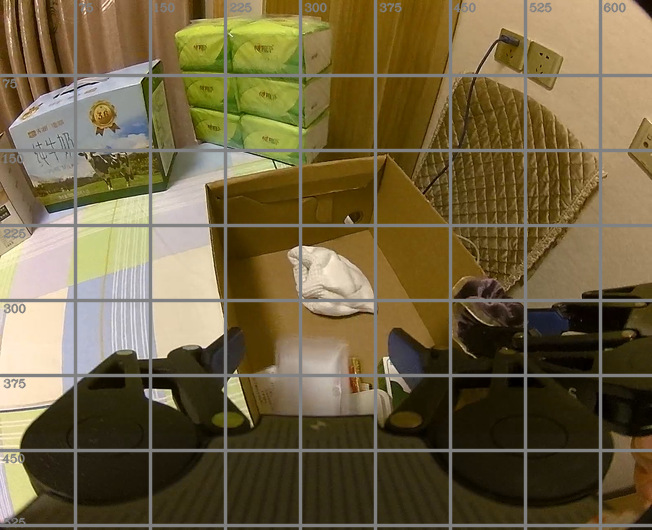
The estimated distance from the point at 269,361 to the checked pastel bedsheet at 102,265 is 28.2 cm.
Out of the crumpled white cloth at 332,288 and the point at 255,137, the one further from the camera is the point at 255,137.
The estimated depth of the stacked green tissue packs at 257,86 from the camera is 41.9 cm.
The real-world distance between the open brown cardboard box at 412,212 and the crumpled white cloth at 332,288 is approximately 12.0 cm.
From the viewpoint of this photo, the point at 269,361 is 30.9 cm away.
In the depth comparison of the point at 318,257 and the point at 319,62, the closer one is the point at 318,257.
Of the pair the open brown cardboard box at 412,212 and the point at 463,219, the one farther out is the point at 463,219.
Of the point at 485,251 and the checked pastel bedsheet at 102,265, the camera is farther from the point at 485,251.
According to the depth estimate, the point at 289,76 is 38.2 cm from the camera.
